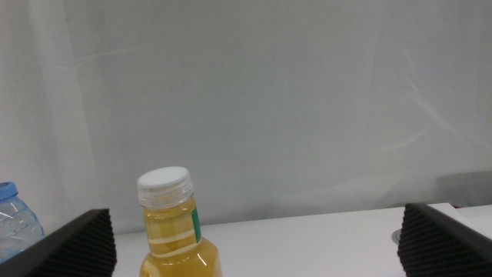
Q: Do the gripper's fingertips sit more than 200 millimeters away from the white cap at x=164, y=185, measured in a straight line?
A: no
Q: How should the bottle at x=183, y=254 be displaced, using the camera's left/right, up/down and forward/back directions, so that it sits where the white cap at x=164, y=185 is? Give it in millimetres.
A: 11 millimeters left, 51 millimeters up, 10 millimeters back
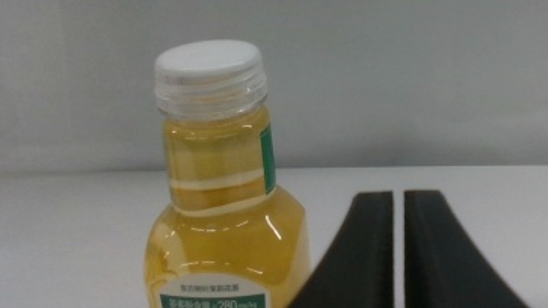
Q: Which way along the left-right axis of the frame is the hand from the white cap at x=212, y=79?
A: right
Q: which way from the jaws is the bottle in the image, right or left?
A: left
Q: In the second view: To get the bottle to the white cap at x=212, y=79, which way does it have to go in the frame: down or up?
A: up
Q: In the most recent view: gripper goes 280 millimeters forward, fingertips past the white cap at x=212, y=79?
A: yes
